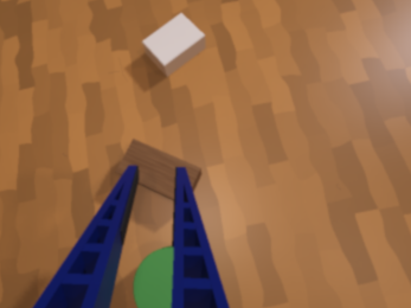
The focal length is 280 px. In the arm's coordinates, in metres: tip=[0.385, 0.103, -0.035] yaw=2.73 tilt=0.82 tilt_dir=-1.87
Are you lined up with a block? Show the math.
Block: at (156, 168)
Going straight down, the gripper lands at: (169, 186)
Error right in the picture ≈ -0.008 m
Error up in the picture ≈ 0.012 m
Picture right, in the arm's axes = (cos(yaw), sin(yaw)) = (cos(2.73), sin(2.73)) = (-0.916, 0.400)
Picture up, in the arm's axes = (-sin(yaw), cos(yaw)) = (-0.400, -0.916)
Move = error right * picture right + error up * picture up = -0.008 * (-0.916, 0.400) + 0.012 * (-0.400, -0.916) = (0.003, -0.014) m
Target = tip + move = (0.385, 0.103) + (0.003, -0.014) = (0.388, 0.089) m
Distance to move = sqrt(0.003^2 + (-0.014)^2) = 0.014 m
Lined up (within 0.02 m)? 0.014 < 0.02, so yes
